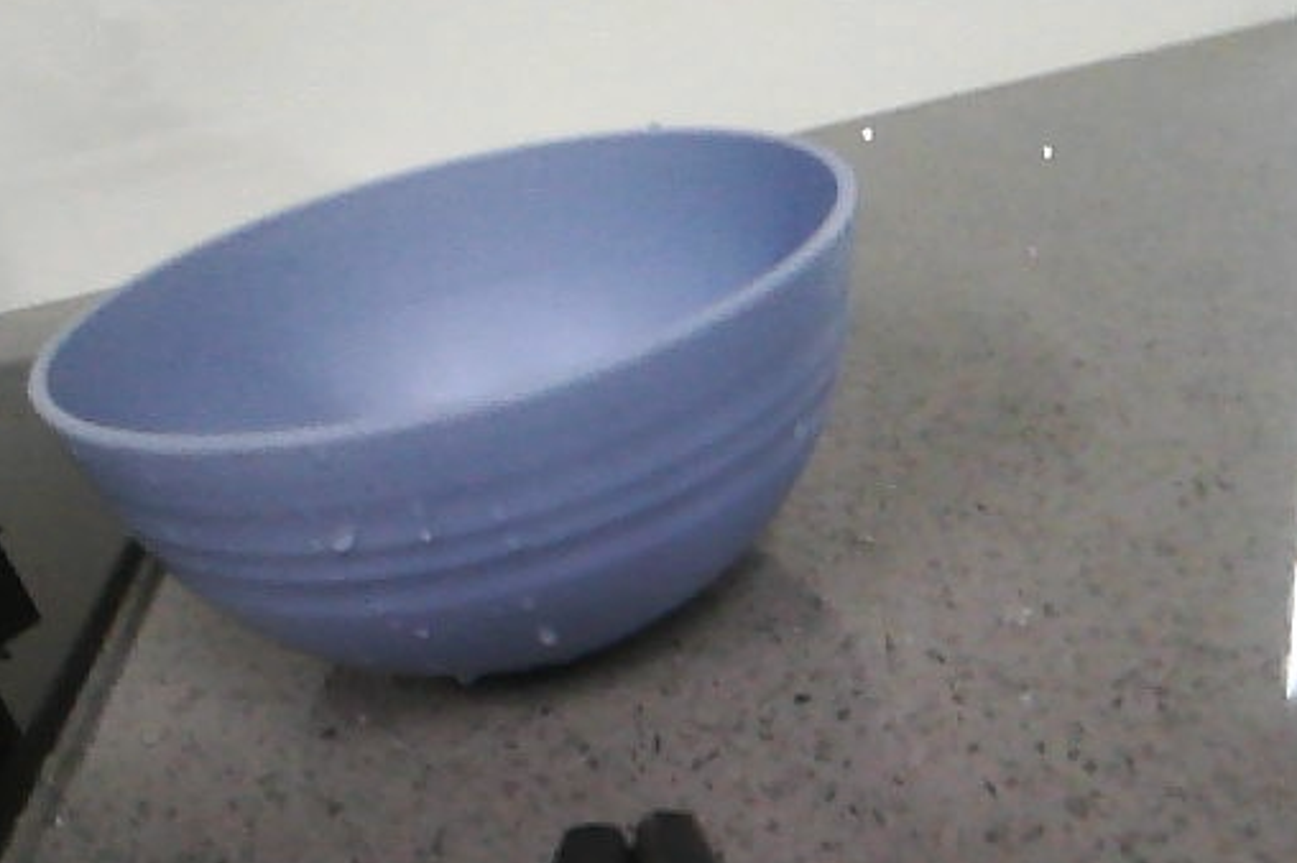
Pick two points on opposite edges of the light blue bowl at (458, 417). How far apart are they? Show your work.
True size ≈ 12.1 cm
Edges: (105, 497), (844, 339)
Apparent size = √((844 − 105)² + (497 − 339)²) = 756 px
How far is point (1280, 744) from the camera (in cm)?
18.7
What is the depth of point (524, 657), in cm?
20.9
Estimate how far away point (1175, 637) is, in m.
0.212
